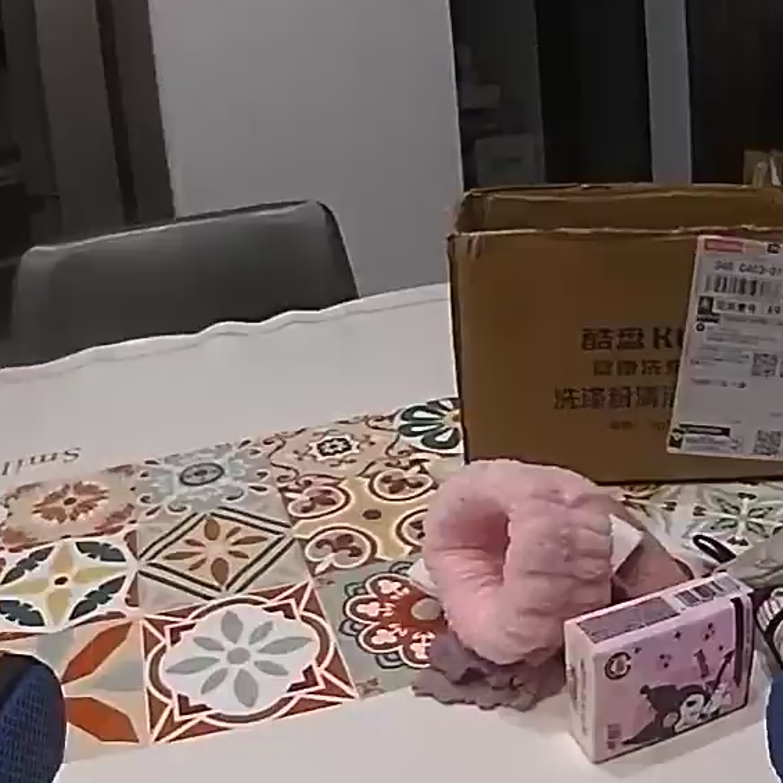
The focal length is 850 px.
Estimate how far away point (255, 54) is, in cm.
149.8
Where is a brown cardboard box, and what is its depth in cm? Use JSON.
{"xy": [567, 282], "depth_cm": 43.4}
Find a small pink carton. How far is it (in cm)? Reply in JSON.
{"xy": [652, 668], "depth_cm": 28.6}
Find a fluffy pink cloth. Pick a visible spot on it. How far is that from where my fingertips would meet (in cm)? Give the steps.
Where the fingertips would meet: at (414, 643), depth ≈ 13.1 cm
Fluffy pink cloth: at (513, 538), depth ≈ 30.9 cm
Ahead = object depth - fingertip depth = 30.9 - 13.1 = 17.8 cm
Right of the fingertips ≈ 3.6 cm
Down from the fingertips ≈ 0.8 cm
Total distance = √(ahead² + right² + down²) = √(17.8² + 3.6² + 0.8²) = 18.2 cm
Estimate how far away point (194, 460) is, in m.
0.567
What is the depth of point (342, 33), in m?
1.528
